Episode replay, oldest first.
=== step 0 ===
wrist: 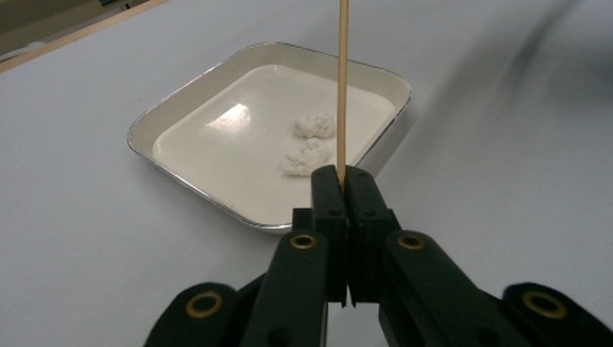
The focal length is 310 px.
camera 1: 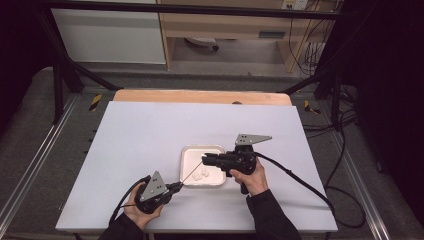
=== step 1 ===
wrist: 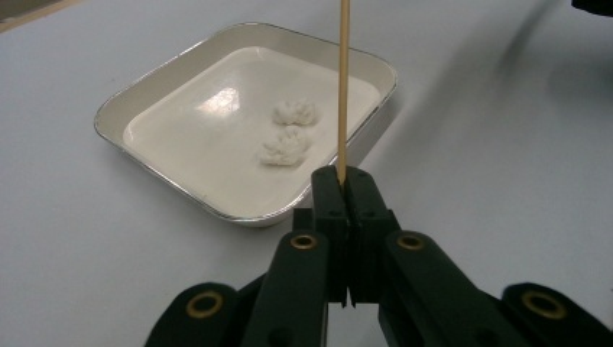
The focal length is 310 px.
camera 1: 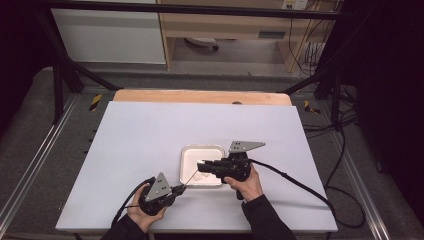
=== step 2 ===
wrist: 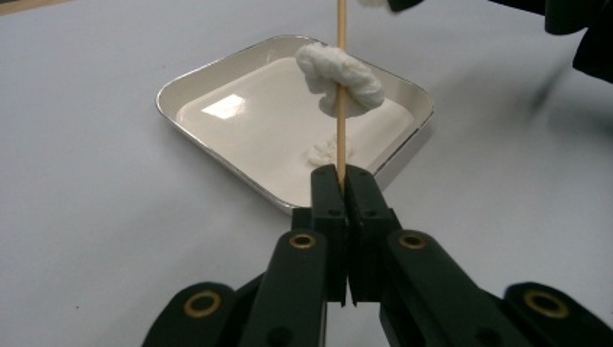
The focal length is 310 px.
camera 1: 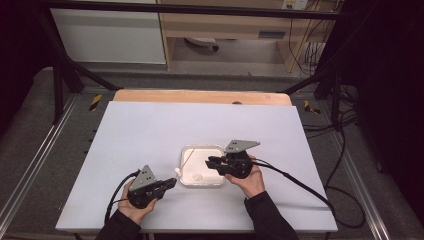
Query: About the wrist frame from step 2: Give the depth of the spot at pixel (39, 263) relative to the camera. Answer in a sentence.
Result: The estimated depth of the spot at pixel (39, 263) from the camera is 14.2 cm.
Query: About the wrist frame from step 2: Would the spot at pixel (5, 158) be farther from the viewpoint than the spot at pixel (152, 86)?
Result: no
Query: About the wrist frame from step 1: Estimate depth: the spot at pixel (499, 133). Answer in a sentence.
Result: The camera depth at the spot at pixel (499, 133) is 18.6 cm.
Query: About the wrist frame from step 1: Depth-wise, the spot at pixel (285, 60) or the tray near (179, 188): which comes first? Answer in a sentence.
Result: For the spot at pixel (285, 60) versus the tray near (179, 188), closer to the camera is the tray near (179, 188).
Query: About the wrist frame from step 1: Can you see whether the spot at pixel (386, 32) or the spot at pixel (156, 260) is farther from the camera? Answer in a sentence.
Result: In terms of distance to the camera, between the spot at pixel (386, 32) and the spot at pixel (156, 260) the larger belongs to the spot at pixel (386, 32).
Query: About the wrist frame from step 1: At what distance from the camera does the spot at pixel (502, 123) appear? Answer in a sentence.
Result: Along the camera's viewing axis, the spot at pixel (502, 123) is 19.1 cm out.
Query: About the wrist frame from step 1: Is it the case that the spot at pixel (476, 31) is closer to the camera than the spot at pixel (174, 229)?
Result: no
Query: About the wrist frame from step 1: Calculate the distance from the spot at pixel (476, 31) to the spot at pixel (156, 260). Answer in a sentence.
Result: The straight-line distance between the spot at pixel (476, 31) and the spot at pixel (156, 260) is 29.0 cm.
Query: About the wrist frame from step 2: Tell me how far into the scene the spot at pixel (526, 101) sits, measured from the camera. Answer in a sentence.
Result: From where the picture was taken, the spot at pixel (526, 101) is about 26.7 cm away.
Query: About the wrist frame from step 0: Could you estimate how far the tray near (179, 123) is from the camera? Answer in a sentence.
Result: Seen from the camera, the tray near (179, 123) lies at a depth of 23.2 cm.
